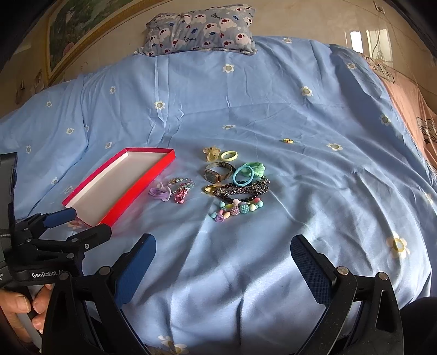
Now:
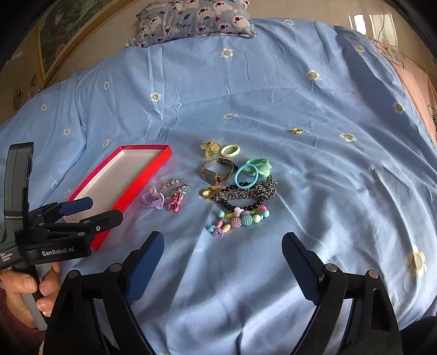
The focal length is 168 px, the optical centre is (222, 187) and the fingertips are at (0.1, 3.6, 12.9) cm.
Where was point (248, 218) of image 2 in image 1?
[245, 207]
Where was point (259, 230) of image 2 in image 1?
[254, 216]
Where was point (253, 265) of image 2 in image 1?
[250, 242]
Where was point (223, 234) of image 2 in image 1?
[223, 220]
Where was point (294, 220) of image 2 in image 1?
[283, 209]
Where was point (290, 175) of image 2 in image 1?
[281, 176]
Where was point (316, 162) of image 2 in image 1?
[304, 166]
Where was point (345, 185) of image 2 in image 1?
[329, 184]
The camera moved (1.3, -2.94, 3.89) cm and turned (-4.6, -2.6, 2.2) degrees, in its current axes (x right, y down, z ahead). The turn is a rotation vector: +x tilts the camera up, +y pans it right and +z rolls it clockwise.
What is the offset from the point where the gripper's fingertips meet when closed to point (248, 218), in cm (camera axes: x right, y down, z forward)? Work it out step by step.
Same point in image 1: (245, 207)
Lens distortion: small
Without the rotation = (245, 207) rotated by (4.6, 2.6, -2.2) degrees = (253, 192)
Shift in y = 192 - 218 = -26 px
Pixels from centre = 192 - 187 = 5 px
Depth = (focal length * move down - pixels from centre * move ahead) / shift = (168 * (-2.94) - 5 * 3.89) / (-26) = (-493.92 - 19.45) / (-26) = -513.37 / (-26) = 19.7 cm
Right of the camera = (x - centre x) * depth / focal length = (248 - 222) * 19.7 / 168 = 3.0 cm
Down from the camera = (y - centre y) * depth / focal length = (218 - 187) * 19.7 / 168 = 3.6 cm
Offset = (right, down, depth) - fingertips = (3.0, 3.6, 19.7) - (0.1, 3.6, 12.9) = (2.9, 0.0, 6.8) cm
If I closed now, would that point be between the fingertips? no
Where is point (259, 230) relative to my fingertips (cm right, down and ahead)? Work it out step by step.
Same point in image 1: (254, 216)
Lens distortion: small
Without the rotation = (254, 216) rotated by (4.6, 2.6, -2.2) degrees = (262, 201)
Shift in y = 201 - 230 = -29 px
Pixels from centre = 201 - 187 = 14 px
Depth = (focal length * move down - pixels from centre * move ahead) / shift = (168 * (-2.94) - 14 * 3.89) / (-29) = (-493.92 - 54.46) / (-29) = -548.38 / (-29) = 18.9 cm
Right of the camera ≈ 4.3 cm
Down from the camera ≈ 5.0 cm
Offset = (right, down, depth) - fingertips = (4.3, 5.0, 18.9) - (0.1, 3.6, 12.9) = (4.2, 1.4, 6.0) cm
If I closed now, would that point be between the fingertips? no
